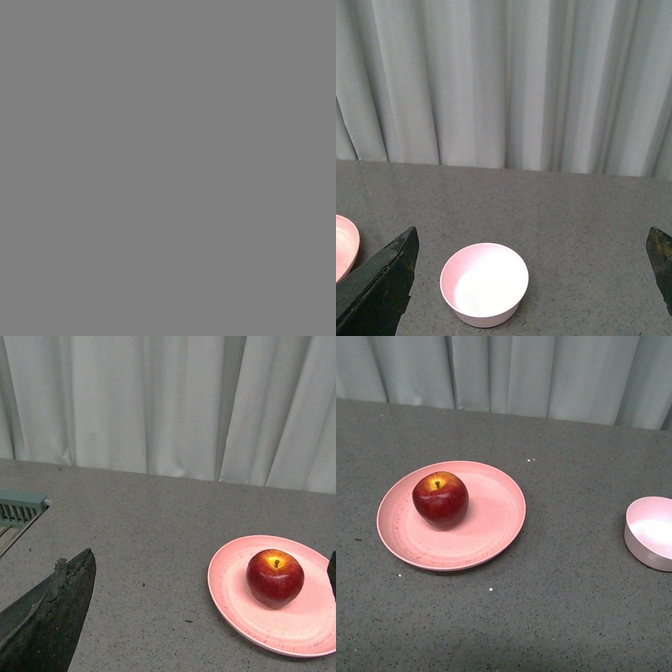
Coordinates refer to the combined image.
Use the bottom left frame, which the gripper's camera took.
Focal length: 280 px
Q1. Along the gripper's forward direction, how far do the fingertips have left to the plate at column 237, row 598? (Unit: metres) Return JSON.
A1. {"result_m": 0.225}

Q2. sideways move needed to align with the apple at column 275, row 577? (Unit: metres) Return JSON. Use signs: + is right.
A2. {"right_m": 0.117}

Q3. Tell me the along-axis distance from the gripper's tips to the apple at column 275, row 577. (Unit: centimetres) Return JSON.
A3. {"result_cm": 20.6}

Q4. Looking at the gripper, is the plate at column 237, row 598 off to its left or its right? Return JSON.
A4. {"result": "right"}

